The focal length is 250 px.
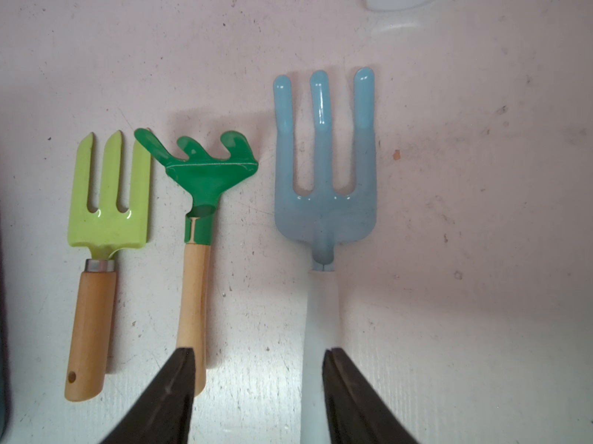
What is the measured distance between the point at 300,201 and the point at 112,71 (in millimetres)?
192

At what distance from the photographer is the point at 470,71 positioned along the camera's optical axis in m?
0.174

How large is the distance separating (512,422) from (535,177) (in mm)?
132

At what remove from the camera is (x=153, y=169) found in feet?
0.600

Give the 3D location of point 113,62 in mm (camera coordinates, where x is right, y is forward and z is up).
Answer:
(-156, 193, 127)

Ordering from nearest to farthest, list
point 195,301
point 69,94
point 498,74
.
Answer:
point 195,301, point 498,74, point 69,94

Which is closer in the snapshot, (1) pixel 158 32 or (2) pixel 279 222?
(2) pixel 279 222

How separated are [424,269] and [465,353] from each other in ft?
0.164

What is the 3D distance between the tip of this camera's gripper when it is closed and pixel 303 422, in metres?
0.084

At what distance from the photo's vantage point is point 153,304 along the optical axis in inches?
6.89

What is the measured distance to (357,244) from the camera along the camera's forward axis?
0.170m

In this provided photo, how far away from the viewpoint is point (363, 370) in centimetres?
16.3

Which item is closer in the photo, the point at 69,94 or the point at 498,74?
the point at 498,74

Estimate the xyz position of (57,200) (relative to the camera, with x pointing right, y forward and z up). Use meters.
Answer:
(-0.203, 0.187, 0.017)

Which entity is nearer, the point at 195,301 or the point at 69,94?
the point at 195,301

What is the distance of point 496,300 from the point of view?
0.533 feet

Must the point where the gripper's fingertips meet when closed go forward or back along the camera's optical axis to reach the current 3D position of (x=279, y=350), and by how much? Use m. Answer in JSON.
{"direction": "forward", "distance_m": 0.072}

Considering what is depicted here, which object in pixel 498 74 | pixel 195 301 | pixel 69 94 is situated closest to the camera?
pixel 195 301

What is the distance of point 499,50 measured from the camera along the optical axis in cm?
17.4

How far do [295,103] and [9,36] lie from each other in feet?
0.939

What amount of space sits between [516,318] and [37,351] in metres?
0.341

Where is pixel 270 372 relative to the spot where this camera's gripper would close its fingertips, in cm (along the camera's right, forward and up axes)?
(-0.7, 7.1, -4.3)

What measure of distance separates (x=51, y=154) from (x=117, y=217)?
0.303 ft

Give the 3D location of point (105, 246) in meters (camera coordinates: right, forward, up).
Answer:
(-0.147, 0.174, -0.018)

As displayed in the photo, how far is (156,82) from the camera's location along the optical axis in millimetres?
189

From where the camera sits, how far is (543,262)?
0.534 feet

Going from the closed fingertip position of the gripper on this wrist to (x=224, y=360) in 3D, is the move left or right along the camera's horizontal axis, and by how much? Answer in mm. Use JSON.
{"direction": "left", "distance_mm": 39}
